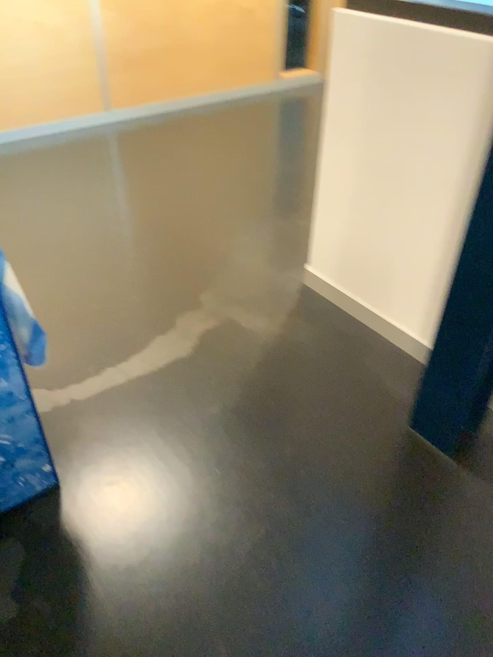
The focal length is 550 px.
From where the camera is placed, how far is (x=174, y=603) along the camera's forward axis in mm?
1303

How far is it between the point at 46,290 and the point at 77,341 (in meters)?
0.41

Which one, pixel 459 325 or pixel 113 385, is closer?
pixel 459 325

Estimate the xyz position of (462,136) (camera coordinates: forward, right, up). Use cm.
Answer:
(158, 63, 54)

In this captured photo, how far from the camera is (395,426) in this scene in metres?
1.77

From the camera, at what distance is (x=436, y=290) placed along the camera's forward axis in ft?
6.09

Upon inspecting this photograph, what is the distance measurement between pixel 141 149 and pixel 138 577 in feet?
10.3

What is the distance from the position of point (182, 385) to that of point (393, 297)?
848 mm

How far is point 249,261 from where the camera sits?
2609 millimetres

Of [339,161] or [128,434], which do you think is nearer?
[128,434]

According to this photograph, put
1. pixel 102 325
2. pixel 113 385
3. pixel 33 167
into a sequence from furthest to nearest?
1. pixel 33 167
2. pixel 102 325
3. pixel 113 385

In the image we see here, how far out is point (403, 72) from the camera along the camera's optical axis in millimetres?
1673

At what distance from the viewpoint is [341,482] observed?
1594 mm

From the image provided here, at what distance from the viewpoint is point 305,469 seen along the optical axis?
1630 mm

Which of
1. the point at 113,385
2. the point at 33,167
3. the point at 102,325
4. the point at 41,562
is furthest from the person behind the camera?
the point at 33,167

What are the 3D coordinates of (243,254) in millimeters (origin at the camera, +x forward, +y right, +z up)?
(2668, -7, 330)

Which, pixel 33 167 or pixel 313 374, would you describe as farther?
pixel 33 167

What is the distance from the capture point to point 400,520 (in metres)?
1.49

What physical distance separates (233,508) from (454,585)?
59 centimetres

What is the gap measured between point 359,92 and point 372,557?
1447 mm

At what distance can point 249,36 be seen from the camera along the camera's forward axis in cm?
443

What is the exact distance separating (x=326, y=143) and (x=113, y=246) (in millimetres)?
1209

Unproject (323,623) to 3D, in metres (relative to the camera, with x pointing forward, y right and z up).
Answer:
(1.27, 0.18, -0.71)
